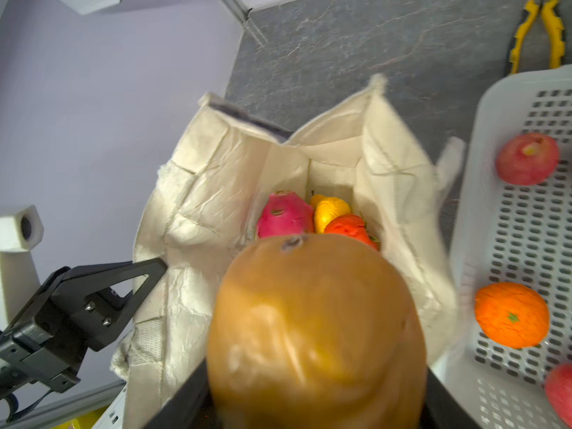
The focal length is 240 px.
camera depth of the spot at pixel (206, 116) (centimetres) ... 21
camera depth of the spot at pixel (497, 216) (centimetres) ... 29
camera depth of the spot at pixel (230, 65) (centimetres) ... 73
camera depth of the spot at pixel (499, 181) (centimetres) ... 29
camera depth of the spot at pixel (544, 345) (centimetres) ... 25
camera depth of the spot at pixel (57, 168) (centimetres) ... 50
